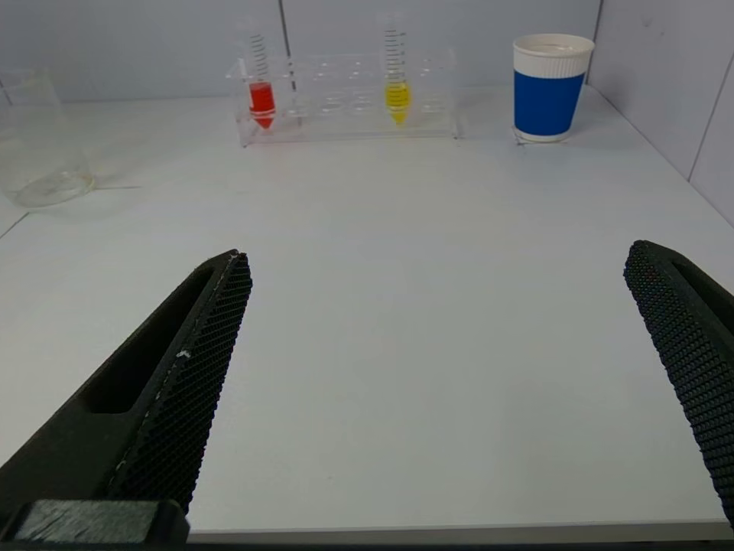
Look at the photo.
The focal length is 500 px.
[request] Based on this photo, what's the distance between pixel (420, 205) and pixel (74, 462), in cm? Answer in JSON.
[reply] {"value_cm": 37.7}
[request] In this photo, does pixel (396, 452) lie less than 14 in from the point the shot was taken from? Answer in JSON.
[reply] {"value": true}
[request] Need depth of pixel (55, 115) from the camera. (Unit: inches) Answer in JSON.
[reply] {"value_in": 17.9}
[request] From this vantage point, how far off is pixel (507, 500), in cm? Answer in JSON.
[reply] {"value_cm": 21.5}
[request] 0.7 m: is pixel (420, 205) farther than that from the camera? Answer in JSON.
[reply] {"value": false}
